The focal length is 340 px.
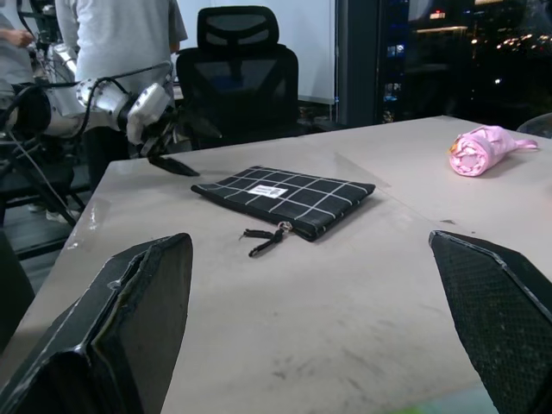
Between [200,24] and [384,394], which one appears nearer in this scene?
[384,394]

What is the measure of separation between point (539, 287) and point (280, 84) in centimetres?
116.3

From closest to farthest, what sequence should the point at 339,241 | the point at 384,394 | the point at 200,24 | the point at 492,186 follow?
1. the point at 384,394
2. the point at 339,241
3. the point at 492,186
4. the point at 200,24

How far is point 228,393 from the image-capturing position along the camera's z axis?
197 millimetres

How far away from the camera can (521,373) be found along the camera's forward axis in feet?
0.211

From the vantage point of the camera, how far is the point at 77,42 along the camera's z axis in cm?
100.4

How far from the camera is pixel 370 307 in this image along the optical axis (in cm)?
25.2

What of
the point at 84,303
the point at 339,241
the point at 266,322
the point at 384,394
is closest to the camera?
the point at 84,303

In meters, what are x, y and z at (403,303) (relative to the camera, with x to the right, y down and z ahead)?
(0.097, 0.070, 0.252)

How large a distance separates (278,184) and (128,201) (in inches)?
8.52

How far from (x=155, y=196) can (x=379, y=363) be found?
1.271 feet

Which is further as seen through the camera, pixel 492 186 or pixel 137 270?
pixel 492 186

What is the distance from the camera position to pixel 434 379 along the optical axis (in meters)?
0.193

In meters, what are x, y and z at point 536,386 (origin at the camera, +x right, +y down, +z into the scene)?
(0.048, 0.032, 0.061)

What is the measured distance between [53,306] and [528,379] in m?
0.336

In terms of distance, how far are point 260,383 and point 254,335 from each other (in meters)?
0.038

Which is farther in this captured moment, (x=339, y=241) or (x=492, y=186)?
(x=492, y=186)

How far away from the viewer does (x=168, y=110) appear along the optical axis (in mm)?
484

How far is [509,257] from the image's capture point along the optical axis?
7.3 cm

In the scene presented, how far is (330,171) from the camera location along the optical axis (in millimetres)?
531

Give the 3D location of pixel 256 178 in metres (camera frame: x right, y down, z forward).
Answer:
(-0.022, -0.042, 0.487)

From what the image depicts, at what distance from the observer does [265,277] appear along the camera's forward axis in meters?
0.299

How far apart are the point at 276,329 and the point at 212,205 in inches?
9.61
